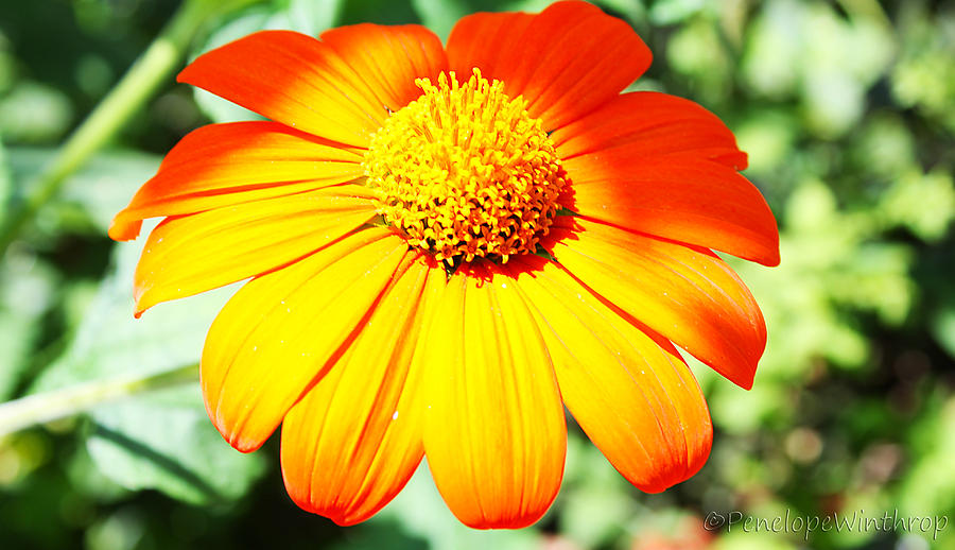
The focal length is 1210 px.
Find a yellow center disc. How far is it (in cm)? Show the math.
Location: (466, 171)
Opposite edges: (385, 122), (551, 222)
Size in pixels = √((551 - 385)² + (222 - 122)²) = 194 px
Physical size ≈ 2.1 cm
Depth = focal length · physical size / size in pixels = 1210 · 2.1 / 194 = 13.1 cm
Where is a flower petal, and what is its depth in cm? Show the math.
Location: (364, 411)
Opposite edges: (322, 513), (423, 262)
Size in pixels = √((423 - 322)² + (513 - 262)²) = 271 px
Physical size ≈ 2.6 cm
Depth = focal length · physical size / size in pixels = 1210 · 2.6 / 271 = 11.6 cm
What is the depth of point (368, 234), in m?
0.131
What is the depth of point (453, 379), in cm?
11.9
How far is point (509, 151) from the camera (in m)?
0.133
